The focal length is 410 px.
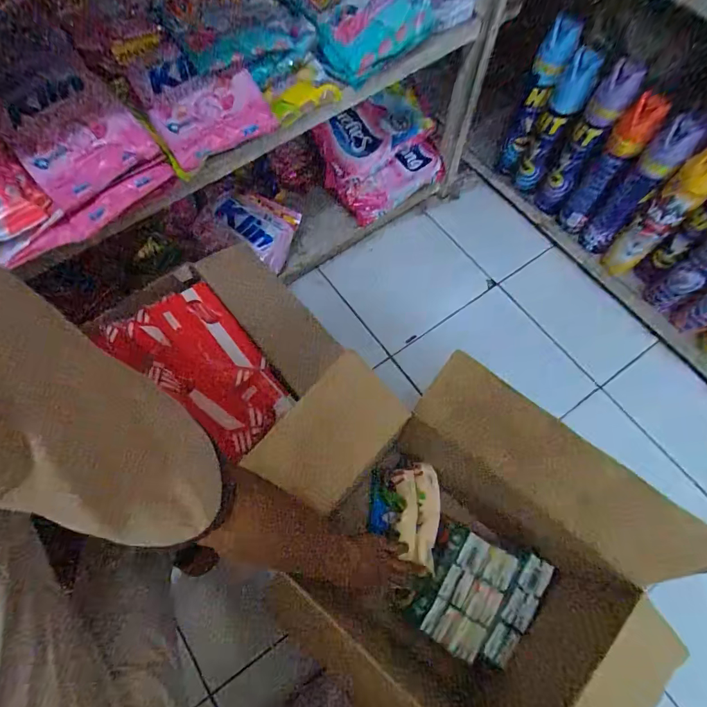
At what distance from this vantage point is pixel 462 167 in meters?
1.079

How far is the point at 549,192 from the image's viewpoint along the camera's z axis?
1014 millimetres

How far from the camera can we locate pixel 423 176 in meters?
1.036

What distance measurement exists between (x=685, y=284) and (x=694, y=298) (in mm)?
32

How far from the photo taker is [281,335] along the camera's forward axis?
2.187 ft

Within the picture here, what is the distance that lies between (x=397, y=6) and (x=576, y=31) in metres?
0.366

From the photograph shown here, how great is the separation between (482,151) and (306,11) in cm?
54.3

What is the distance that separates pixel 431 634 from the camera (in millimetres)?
599

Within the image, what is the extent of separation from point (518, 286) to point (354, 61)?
1.878 ft

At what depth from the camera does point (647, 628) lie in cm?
52.3

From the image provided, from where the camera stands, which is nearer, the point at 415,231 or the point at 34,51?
the point at 34,51

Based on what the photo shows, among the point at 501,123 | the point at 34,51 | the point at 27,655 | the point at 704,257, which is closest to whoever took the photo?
the point at 27,655

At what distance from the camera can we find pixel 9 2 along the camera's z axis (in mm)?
561

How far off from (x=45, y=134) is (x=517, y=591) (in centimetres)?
93.4

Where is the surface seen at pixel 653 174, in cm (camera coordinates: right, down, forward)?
(56.0, -33.4, 81.2)

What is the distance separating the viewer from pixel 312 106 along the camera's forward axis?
0.654 meters

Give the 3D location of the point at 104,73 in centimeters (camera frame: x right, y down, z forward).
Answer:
(-38.1, -42.5, 62.7)

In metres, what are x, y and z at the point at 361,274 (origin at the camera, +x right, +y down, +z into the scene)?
(0.016, -0.186, 0.989)

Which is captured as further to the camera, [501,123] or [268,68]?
[501,123]

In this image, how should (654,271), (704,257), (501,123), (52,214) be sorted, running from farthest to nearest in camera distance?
(501,123) → (654,271) → (704,257) → (52,214)

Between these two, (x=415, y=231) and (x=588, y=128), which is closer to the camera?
(x=588, y=128)

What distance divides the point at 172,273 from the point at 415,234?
0.602 m

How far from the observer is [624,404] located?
0.884 meters
